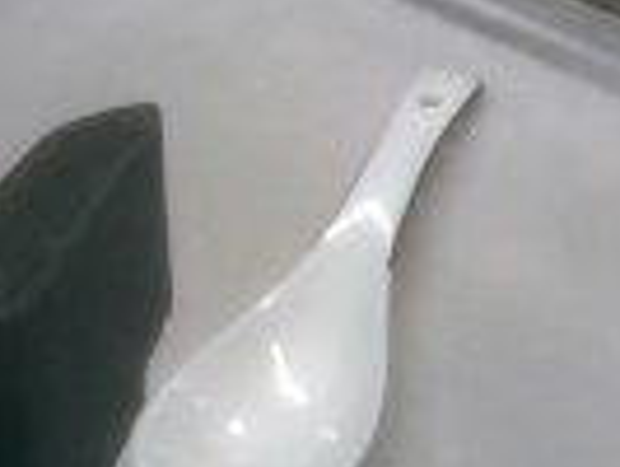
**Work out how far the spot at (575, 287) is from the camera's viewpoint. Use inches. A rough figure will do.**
9 in

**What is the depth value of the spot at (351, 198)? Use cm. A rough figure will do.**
23 cm

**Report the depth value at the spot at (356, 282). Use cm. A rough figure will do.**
22 cm

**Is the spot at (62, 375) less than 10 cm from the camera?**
yes

